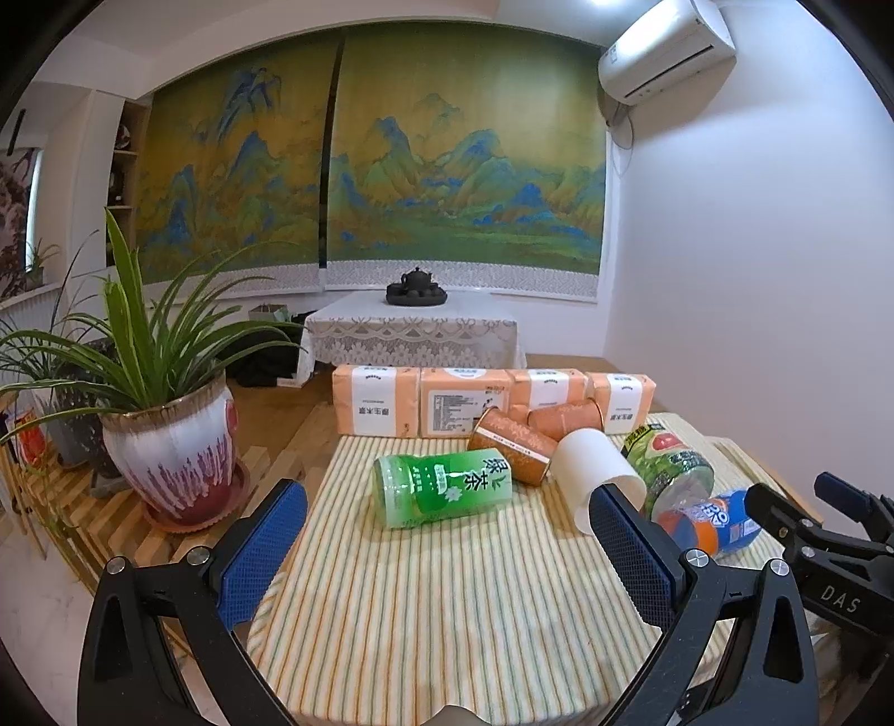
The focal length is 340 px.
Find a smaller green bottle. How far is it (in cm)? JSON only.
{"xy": [417, 490], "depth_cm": 27.1}
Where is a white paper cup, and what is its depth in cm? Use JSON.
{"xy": [585, 462], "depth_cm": 29.7}
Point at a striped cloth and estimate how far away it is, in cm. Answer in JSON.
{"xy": [507, 616], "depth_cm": 21.1}
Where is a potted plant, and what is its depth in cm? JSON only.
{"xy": [166, 412], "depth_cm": 21.3}
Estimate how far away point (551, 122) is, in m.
1.384
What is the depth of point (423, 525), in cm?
30.3
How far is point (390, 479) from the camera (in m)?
0.270
